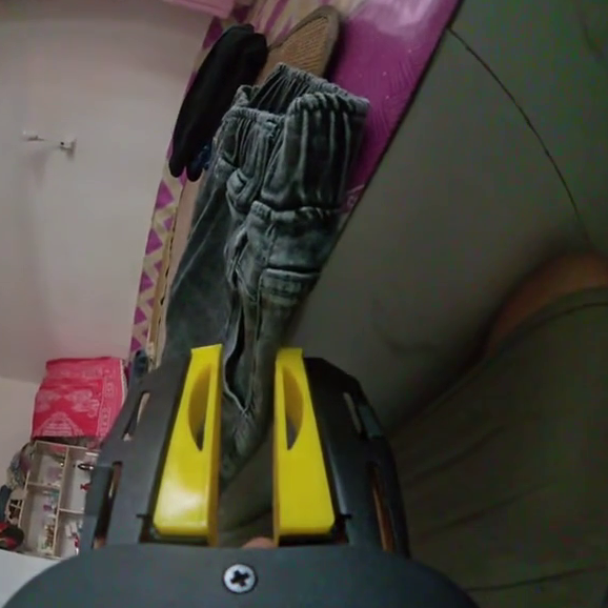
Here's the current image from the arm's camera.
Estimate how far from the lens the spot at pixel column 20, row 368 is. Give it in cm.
The camera is 266.1 centimetres from the spot at pixel column 20, row 368.
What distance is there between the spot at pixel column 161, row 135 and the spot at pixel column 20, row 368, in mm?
They're about 3418 millimetres apart.
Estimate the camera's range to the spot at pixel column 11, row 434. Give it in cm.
Maybe 219.4 centimetres.
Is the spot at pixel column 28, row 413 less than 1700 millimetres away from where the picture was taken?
No.
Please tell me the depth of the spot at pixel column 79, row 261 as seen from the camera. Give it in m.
It's roughly 2.202 metres from the lens.
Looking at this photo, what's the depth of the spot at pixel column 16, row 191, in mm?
Around 1604 millimetres.
